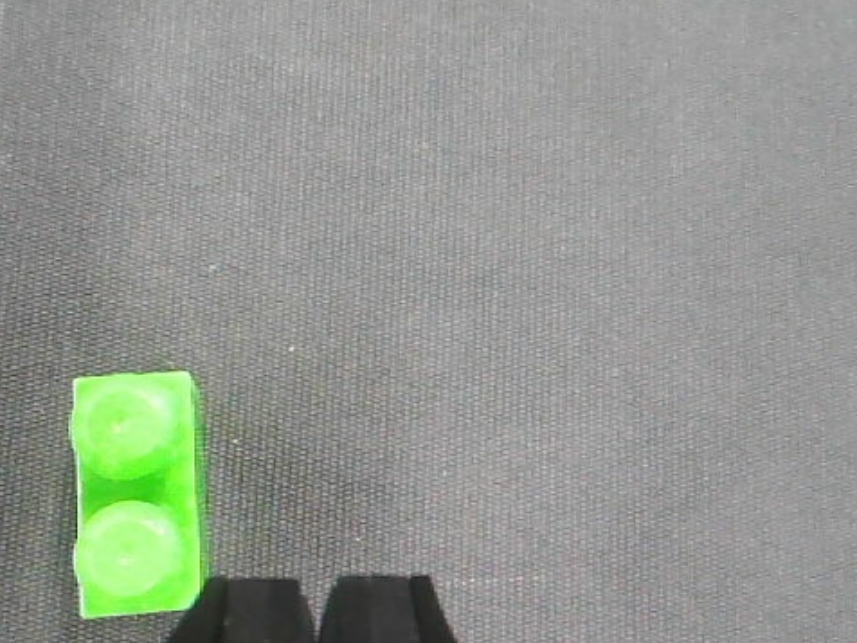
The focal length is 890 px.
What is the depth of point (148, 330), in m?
0.26
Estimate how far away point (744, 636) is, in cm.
25.9
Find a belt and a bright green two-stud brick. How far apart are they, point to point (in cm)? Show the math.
Belt: pixel (611, 262), depth ≈ 27.2 cm
Bright green two-stud brick: pixel (137, 498), depth ≈ 21.4 cm
Offset in the image plane ≈ 14.8 cm
Depth offset = 27.2 - 21.4 = 5.8 cm
Straight-line distance = √(offset in the image plane² + depth offset²) = √(14.8² + 5.8²) = 15.9 cm
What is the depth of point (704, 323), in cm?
27.1
